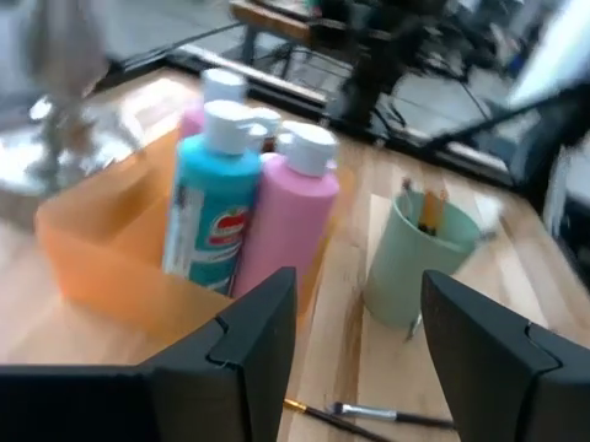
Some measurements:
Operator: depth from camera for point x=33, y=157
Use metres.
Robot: 0.347 metres
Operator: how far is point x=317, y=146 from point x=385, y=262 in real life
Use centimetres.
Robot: 14.4 centimetres
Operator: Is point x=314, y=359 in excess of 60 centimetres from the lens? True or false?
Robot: False
